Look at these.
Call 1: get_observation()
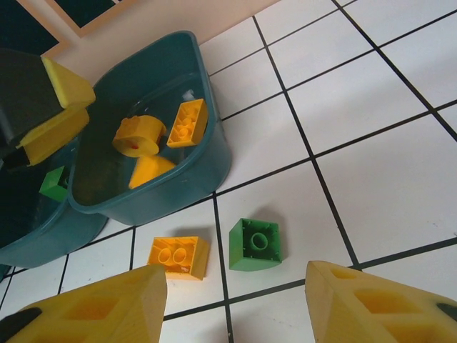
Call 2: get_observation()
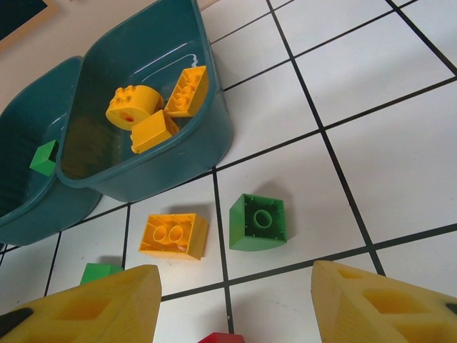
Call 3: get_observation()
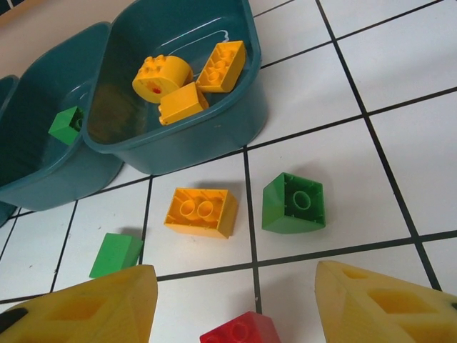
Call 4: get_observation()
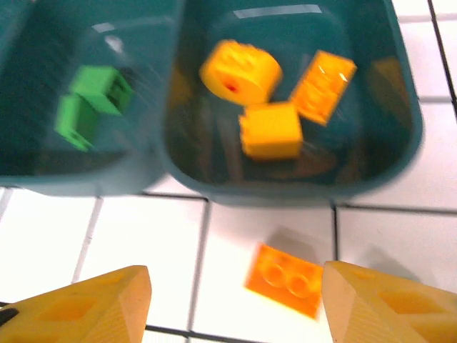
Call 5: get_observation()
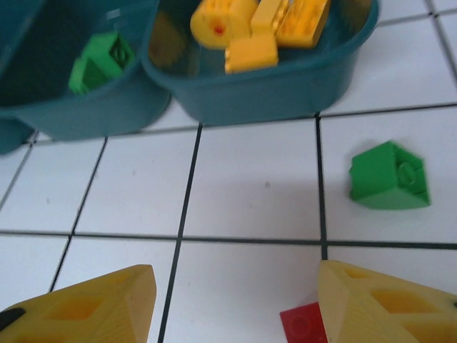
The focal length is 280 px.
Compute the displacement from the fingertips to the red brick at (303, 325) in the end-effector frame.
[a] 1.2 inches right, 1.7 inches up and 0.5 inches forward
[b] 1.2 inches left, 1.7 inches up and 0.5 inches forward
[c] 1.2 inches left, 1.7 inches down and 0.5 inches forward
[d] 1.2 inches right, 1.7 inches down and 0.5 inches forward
d

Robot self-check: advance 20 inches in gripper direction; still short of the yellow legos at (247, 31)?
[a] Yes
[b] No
b

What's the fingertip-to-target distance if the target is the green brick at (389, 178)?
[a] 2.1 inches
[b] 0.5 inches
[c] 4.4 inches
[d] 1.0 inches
c

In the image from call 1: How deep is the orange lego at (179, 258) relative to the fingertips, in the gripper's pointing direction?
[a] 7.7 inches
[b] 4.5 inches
b

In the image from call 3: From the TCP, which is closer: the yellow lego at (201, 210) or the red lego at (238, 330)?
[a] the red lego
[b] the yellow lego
a

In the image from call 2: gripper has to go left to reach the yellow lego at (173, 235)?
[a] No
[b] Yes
b

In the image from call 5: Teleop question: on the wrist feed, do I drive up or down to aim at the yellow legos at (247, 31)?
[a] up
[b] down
a

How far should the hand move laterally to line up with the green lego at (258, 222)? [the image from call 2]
0.7 inches right

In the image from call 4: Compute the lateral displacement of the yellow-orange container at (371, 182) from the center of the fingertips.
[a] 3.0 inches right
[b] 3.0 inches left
a

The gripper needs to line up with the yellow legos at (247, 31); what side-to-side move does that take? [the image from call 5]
0.6 inches right

